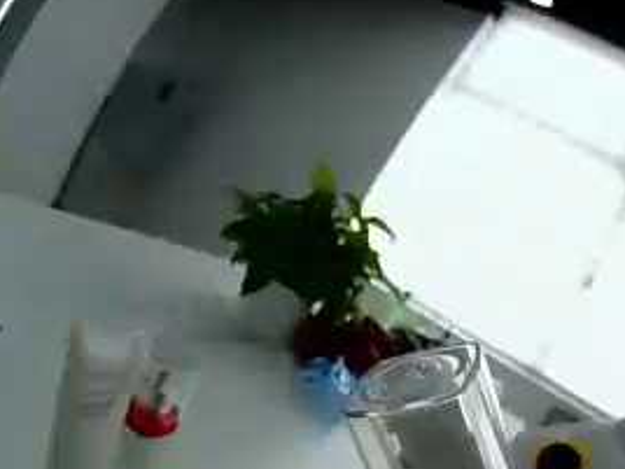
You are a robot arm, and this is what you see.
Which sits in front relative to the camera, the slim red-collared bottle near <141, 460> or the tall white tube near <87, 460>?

The tall white tube sits closer.

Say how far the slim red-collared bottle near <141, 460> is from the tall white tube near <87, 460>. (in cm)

Around 5 cm.

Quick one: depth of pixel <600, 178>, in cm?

Estimated at 212 cm.

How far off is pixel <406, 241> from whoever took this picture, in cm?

Somewhere near 241 cm.

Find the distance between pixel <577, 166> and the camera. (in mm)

Approximately 2173 mm.

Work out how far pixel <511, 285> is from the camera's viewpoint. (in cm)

218 cm or so.

